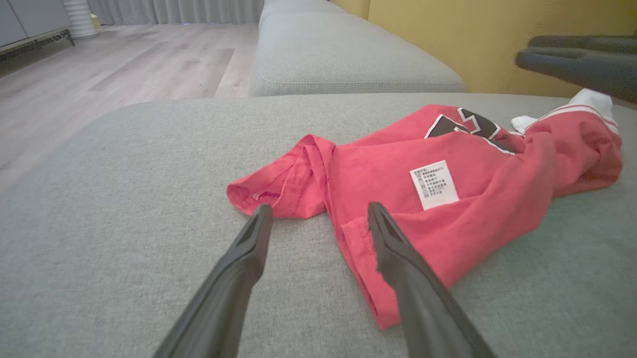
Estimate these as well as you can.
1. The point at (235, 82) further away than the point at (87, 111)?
Yes
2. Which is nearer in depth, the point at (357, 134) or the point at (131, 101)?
point at (357, 134)
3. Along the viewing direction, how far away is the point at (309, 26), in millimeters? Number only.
849
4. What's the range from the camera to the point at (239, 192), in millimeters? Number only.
185
